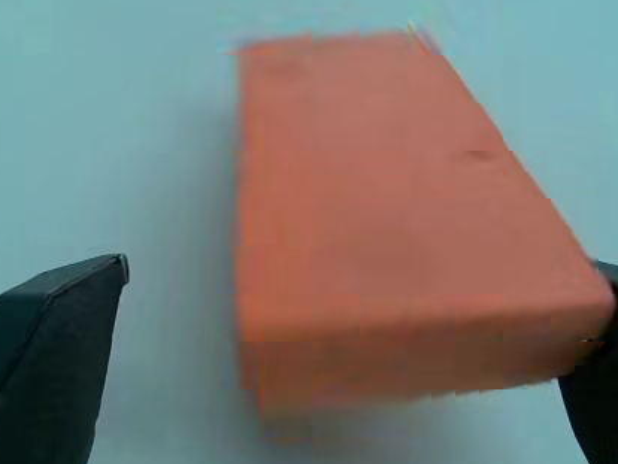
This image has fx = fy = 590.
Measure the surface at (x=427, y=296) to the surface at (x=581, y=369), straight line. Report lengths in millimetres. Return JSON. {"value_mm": 26}
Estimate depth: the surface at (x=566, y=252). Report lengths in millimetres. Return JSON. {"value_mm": 79}
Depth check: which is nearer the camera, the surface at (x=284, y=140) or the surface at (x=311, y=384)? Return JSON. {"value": "surface at (x=311, y=384)"}
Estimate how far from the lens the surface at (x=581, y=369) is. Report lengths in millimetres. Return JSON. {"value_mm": 83}
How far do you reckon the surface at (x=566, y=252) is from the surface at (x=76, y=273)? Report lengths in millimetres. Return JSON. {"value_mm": 68}
